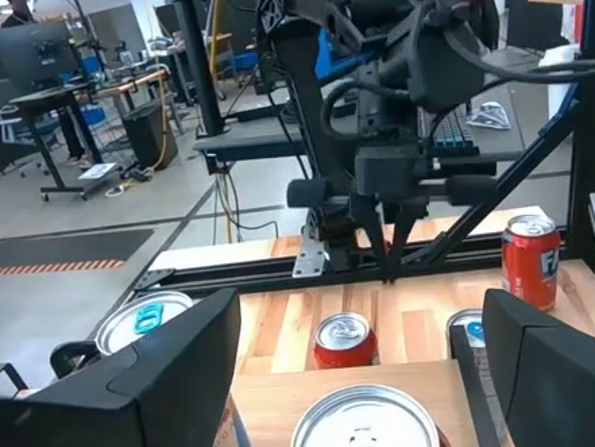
camera range to pixel (273, 173)	359 cm
pixel (413, 197) vs pixel (65, 22) closest	pixel (413, 197)
pixel (134, 119) depth	420 cm
